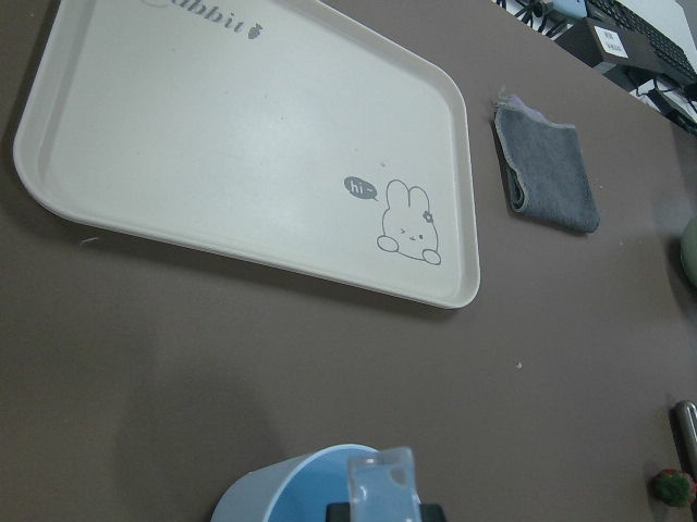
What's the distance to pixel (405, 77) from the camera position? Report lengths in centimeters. 43.4
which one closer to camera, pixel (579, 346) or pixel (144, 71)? pixel (144, 71)
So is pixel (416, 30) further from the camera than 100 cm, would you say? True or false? false
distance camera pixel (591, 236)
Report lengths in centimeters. 52.6
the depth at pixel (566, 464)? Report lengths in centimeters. 39.5
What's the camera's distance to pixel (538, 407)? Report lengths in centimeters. 39.8
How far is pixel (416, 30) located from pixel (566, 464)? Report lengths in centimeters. 39.5
